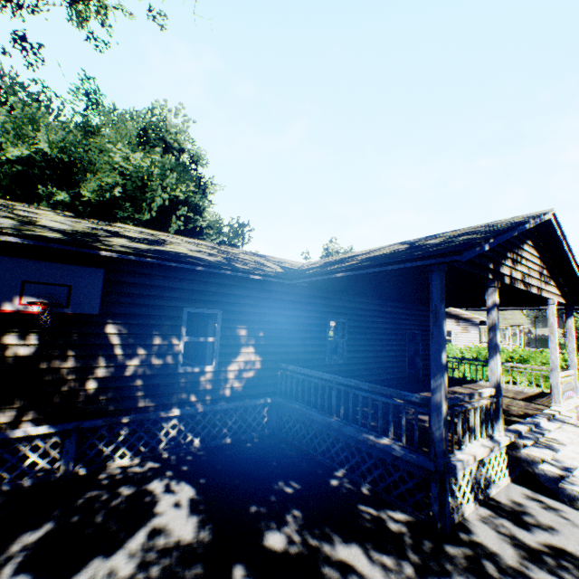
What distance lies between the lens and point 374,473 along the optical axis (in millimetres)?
5844

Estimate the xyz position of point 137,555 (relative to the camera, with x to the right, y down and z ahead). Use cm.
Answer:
(-210, 367, 398)

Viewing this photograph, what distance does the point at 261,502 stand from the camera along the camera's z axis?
17.4 feet

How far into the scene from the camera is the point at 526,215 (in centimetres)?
805

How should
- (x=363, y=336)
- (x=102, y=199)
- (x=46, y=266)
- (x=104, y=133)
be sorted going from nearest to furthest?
(x=46, y=266), (x=363, y=336), (x=102, y=199), (x=104, y=133)

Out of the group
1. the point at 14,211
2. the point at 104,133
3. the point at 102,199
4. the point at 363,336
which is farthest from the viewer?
the point at 104,133

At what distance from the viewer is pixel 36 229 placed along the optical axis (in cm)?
541

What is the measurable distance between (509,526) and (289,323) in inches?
254

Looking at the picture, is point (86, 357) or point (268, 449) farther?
point (268, 449)

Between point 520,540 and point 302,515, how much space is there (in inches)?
138

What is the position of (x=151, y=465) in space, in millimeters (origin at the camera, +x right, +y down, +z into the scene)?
(-3072, 3918, 6445)

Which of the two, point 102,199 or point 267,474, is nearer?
point 267,474

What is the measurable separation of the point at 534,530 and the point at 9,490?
9.27 m

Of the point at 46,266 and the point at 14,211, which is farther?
the point at 14,211

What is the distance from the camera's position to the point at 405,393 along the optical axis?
546 cm

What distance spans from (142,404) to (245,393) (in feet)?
8.71

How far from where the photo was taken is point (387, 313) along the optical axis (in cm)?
1240

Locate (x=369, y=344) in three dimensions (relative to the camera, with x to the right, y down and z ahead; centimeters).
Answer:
(319, 218, 1155)

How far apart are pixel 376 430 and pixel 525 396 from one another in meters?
8.22

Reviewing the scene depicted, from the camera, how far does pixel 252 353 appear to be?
8430 millimetres

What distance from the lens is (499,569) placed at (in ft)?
13.3

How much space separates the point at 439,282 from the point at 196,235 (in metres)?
30.2

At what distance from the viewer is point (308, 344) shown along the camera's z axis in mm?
9680
